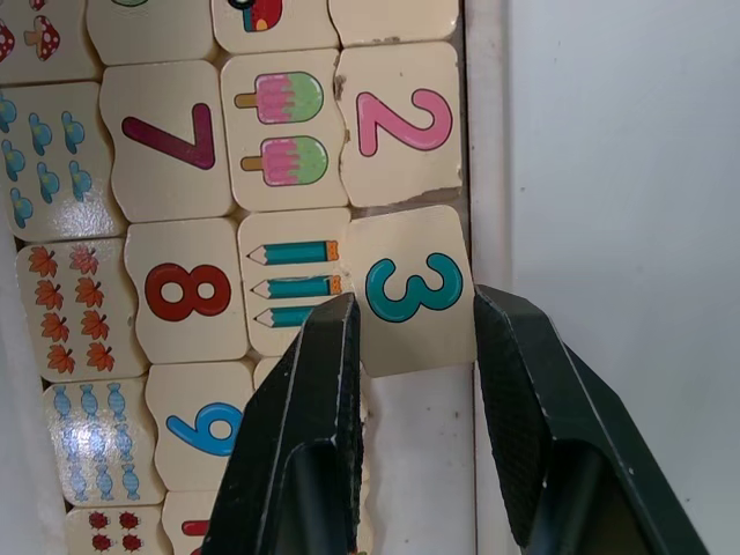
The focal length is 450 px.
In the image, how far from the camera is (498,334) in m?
0.083

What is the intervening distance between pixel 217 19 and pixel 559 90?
0.085 m

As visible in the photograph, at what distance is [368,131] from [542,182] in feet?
0.153

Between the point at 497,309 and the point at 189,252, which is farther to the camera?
the point at 189,252

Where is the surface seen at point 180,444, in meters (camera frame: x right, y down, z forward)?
(-0.054, 0.047, 0.120)

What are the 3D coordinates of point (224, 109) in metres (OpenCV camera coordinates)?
(-0.037, -0.039, 0.107)

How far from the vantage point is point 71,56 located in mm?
105

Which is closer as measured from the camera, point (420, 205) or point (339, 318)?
point (339, 318)

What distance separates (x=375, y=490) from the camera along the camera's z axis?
127 mm

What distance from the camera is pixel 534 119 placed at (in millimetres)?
112

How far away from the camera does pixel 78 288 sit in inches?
4.45

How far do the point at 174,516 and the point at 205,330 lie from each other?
56 mm

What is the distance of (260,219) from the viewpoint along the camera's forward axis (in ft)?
0.359

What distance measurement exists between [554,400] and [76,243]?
4.54 inches

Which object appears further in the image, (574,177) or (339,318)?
(574,177)

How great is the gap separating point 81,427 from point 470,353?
0.106 m

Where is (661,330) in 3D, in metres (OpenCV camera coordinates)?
(0.078, 0.016, 0.124)

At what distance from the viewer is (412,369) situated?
10.0cm

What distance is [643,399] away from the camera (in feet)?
0.419

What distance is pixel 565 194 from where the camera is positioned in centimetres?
11.7

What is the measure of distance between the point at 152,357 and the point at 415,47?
0.102 m
